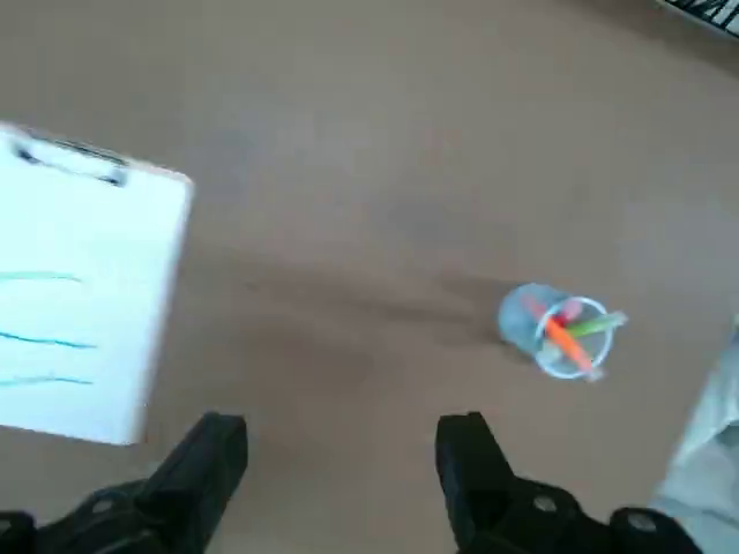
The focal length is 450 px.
> Find the real distance, not the image one, between the point at (x=438, y=312) and the point at (x=345, y=511).
In the real scene, the point at (x=438, y=312) and the point at (x=345, y=511) are separated by 0.285 m, point to point.
> The point at (x=692, y=472) nearer to the lens than the point at (x=397, y=473)? Answer yes or no.
No
> How far is the point at (x=236, y=121) from me, looking through this camera?
Along the camera's viewing axis, the point at (x=236, y=121) is 0.460 m out.
> Camera-to-point at (x=274, y=130) range?
Measured from the camera, the point at (x=274, y=130) is 0.468 m away.
> What distance is the point at (x=323, y=532) from the camera at?
The point at (x=323, y=532) is at a depth of 0.572 m.
> What depth would a depth sensor at the camera report for the point at (x=438, y=312)?
From the look of it, the point at (x=438, y=312) is 0.538 m from the camera.
> From the camera, how far is the point at (x=345, y=511)?
Relative to the camera, the point at (x=345, y=511) sits at a depth of 0.571 m.
